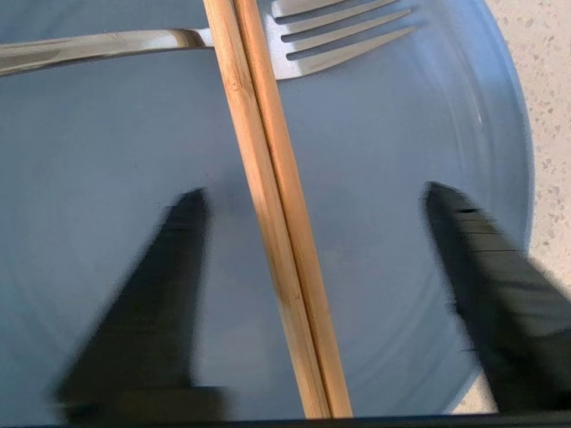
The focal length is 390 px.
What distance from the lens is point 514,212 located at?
0.488 feet

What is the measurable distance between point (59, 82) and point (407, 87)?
0.125 meters

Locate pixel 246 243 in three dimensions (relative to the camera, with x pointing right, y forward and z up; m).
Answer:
(-0.015, 0.141, -0.011)

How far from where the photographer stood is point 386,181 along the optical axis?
0.512 ft

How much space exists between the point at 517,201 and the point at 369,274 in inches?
2.52

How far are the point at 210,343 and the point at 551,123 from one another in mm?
194

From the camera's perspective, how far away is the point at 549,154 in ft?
0.637

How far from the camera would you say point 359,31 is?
0.147 m

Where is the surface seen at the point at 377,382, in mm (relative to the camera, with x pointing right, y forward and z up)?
(35, 146, -65)

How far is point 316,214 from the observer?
0.151m

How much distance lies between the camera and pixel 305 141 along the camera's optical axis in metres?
0.147

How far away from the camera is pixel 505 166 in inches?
6.08

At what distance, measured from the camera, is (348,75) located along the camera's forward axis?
0.149 meters

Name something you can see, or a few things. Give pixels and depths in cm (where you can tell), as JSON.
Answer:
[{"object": "chopsticks", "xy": [275, 208]}, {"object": "fork", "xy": [141, 44], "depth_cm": 11.9}]

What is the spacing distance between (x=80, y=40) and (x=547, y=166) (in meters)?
0.211
